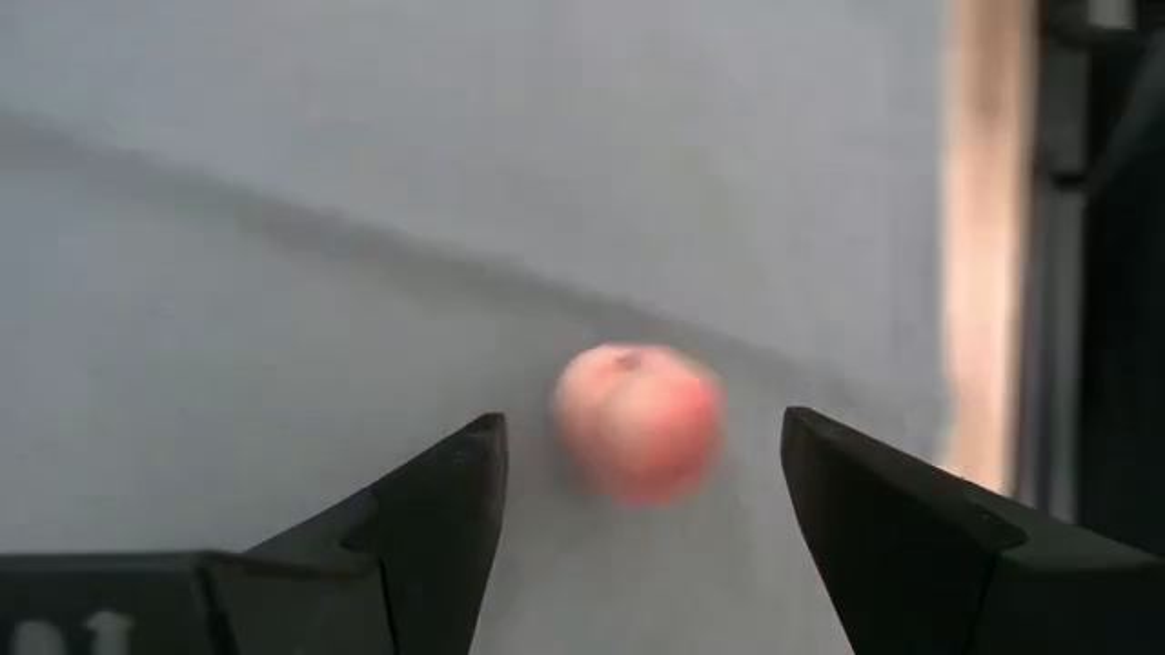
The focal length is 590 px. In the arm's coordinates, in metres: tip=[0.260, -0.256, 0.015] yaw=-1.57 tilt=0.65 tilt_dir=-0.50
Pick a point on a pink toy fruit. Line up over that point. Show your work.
Pink toy fruit: at (636, 423)
Going straight down, the gripper lands at: (641, 435)
Error right in the picture ≈ -0.001 m
Error up in the picture ≈ 0.003 m
Picture right, in the arm's axes = (cos(yaw), sin(yaw)) = (cos(-1.57), sin(-1.57)) = (0.001, -1.000)
Picture up, in the arm's axes = (-sin(yaw), cos(yaw)) = (1.000, 0.001)
Move = error right × picture right + error up × picture up = -0.001 × (0.001, -1.000) + 0.003 × (1.000, 0.001) = (0.003, 0.001) m
Target = tip + move = (0.260, -0.256) + (0.003, 0.001) = (0.263, -0.255) m
Length of the move = √(0.003² + 0.001²) = 0.003 m
Lined up to begin with (within 0.02 m)? 0.003 < 0.02, so yes
